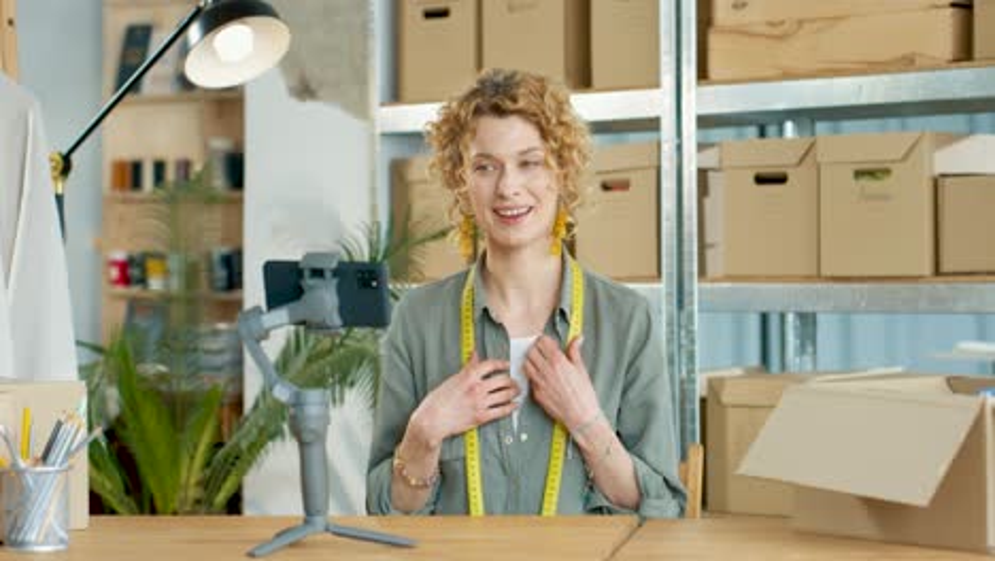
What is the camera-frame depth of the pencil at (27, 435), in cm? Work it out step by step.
Opposite edges: (27, 407), (25, 456)
Physical size parallel to the image plane ≈ 5.9 cm
Apparent size = √((27 - 25)² + (456 - 407)²) = 49 px
Focal length ≈ 1790 px
Depth = focal length · physical size / apparent size = 1790 · 5.9 / 49 = 215.5 cm
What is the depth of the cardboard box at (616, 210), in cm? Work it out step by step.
Opposite edges: (619, 143), (620, 280)
Physical size parallel to the image plane ≈ 35.0 cm
Apparent size = √((620 - 619)² + (280 - 143)²) = 137 px
Depth = focal length · physical size / apparent size = 1790 · 35.0 / 137 = 457.3 cm
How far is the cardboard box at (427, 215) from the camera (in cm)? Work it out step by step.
Opposite edges: (409, 157), (435, 279)
Physical size parallel to the image plane ≈ 35.4 cm
Apparent size = √((435 - 409)² + (279 - 157)²) = 125 px
Depth = focal length · physical size / apparent size = 1790 · 35.4 / 125 = 506.9 cm
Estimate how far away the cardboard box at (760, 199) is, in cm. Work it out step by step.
Opposite edges: (760, 138), (760, 278)
Physical size parallel to the image plane ≈ 34.3 cm
Apparent size = 278 - 138 = 140 px
Depth = focal length · physical size / apparent size = 1790 · 34.3 / 140 = 438.5 cm
